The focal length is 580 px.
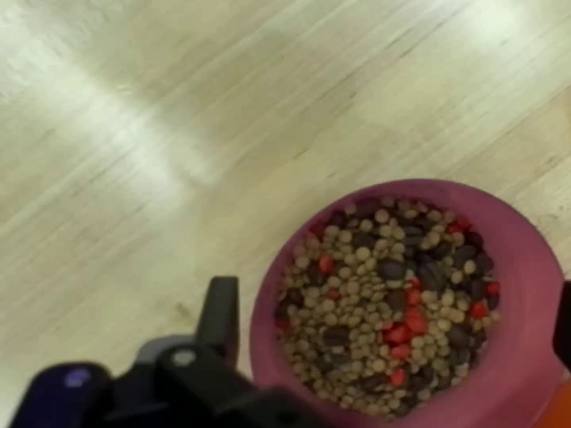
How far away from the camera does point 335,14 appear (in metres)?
0.233

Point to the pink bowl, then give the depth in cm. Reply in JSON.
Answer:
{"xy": [527, 324], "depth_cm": 23.4}

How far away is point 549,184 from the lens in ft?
0.822

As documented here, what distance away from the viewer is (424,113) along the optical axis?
0.793ft

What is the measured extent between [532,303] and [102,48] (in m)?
0.198

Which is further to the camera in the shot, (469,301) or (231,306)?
(469,301)

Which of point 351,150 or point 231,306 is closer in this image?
point 231,306

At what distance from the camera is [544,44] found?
0.240 m

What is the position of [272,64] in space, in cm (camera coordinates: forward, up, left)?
(23.4, 5.9, 0.5)

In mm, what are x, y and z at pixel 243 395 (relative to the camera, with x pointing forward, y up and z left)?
(95, -30, 7)

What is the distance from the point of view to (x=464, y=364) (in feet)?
0.784

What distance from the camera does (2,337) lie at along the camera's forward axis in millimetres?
247

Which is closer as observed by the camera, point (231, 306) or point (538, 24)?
point (231, 306)

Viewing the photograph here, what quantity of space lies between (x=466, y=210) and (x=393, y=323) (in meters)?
0.053

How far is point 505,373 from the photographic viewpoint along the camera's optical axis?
0.238 metres

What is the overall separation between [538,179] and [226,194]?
134 mm

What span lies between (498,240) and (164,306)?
0.461 feet

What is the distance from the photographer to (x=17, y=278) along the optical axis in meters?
0.243
